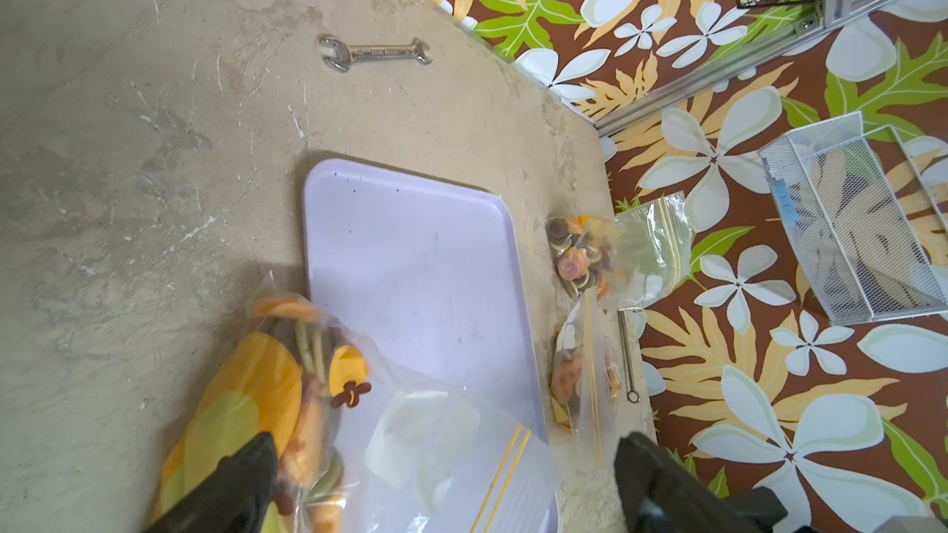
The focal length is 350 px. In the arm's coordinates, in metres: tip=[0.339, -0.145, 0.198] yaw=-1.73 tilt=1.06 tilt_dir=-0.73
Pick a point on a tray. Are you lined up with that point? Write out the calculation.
Tray: at (412, 248)
Spot straight below the gripper: (290, 427)
Error right in the picture ≈ 0.119 m
Error up in the picture ≈ 0.139 m
Picture right, in the arm's axes = (cos(yaw), sin(yaw)) = (cos(-1.73), sin(-1.73)) = (-0.159, -0.987)
Picture up, in the arm's axes = (-sin(yaw), cos(yaw)) = (0.987, -0.159)
Move = error right * picture right + error up * picture up = 0.119 * (-0.159, -0.987) + 0.139 * (0.987, -0.159) = (0.118, -0.140) m
Target = tip + move = (0.339, -0.145) + (0.118, -0.140) = (0.457, -0.285) m
Distance to move = sqrt(0.118^2 + (-0.140)^2) = 0.183 m
Lined up (within 0.02 m)? 0.183 >= 0.02, so no
